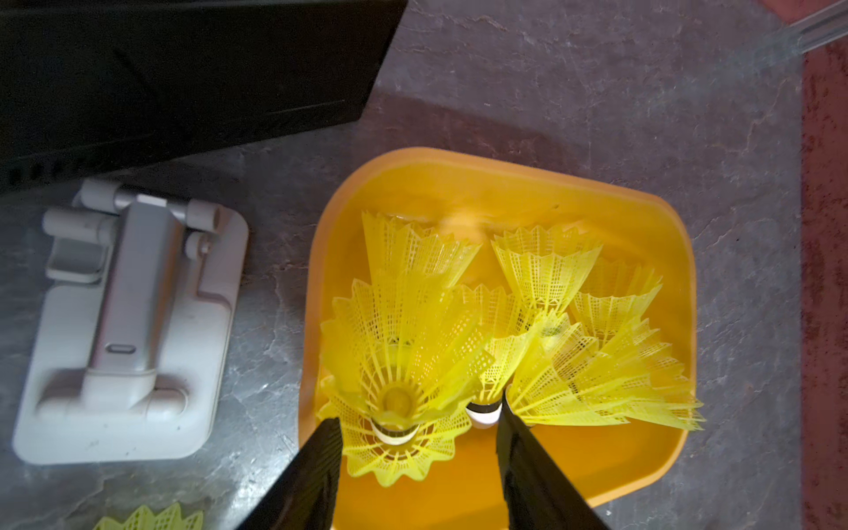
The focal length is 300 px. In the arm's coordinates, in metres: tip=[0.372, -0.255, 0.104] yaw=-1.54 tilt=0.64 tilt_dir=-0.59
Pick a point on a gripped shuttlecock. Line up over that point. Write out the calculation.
Gripped shuttlecock: at (381, 459)
Going straight down, the gripper lands at: (359, 359)
Gap right in the image ≈ -0.007 m (as if seen from straight overhead; perspective puts the point's pixel right of the landing spot)
Gap up in the image ≈ -0.017 m
Image right, in the arm's axes = (cos(yaw), sin(yaw)) = (cos(-1.54), sin(-1.54)) = (0.031, -1.000)
Image up, in the arm's axes = (-sin(yaw), cos(yaw)) = (1.000, 0.031)
Move = gap right × image right + gap up × image up = -0.007 × (0.031, -1.000) + (-0.017) × (1.000, 0.031) = (-0.017, 0.006) m
Goal = tip + move = (0.372, -0.255) + (-0.017, 0.006) = (0.355, -0.249) m
Length of the move = √((-0.017)² + 0.006²) = 0.018 m
Lined up before moving (within 0.02 m)? 0.018 < 0.02, so yes
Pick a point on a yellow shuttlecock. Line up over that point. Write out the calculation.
Yellow shuttlecock: at (546, 260)
Going straight down, the gripper lands at: (359, 359)
Gap right in the image ≈ 0.094 m
Gap up in the image ≈ 0.055 m
Image right, in the arm's axes = (cos(yaw), sin(yaw)) = (cos(-1.54), sin(-1.54)) = (0.031, -1.000)
Image up, in the arm's axes = (-sin(yaw), cos(yaw)) = (1.000, 0.031)
Move = gap right × image right + gap up × image up = 0.094 × (0.031, -1.000) + 0.055 × (1.000, 0.031) = (0.058, -0.092) m
Goal = tip + move = (0.372, -0.255) + (0.058, -0.092) = (0.430, -0.347) m
Length of the move = √(0.058² + (-0.092)²) = 0.109 m
Lined up before moving (within 0.02 m)? 0.109 ≥ 0.02, so no
